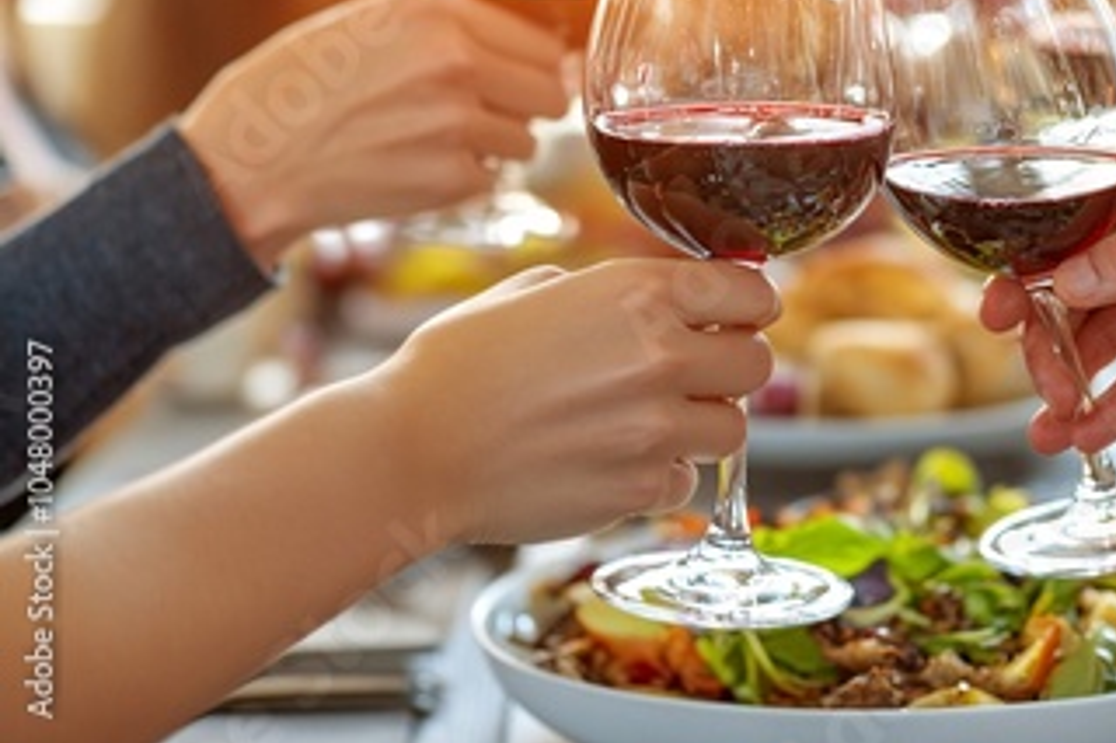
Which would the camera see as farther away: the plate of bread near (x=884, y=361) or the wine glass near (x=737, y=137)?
The plate of bread.
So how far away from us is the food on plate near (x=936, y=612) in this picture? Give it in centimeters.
125.7 cm.
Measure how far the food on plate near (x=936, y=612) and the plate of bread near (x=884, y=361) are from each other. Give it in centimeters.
31.8 cm.
